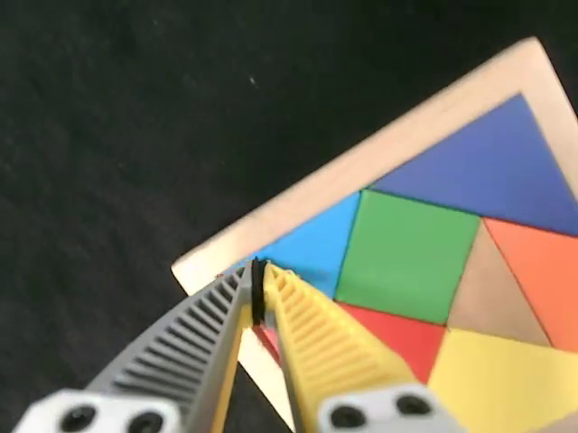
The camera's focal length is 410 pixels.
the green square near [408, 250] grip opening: 4 cm
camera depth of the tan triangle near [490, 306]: 13 cm
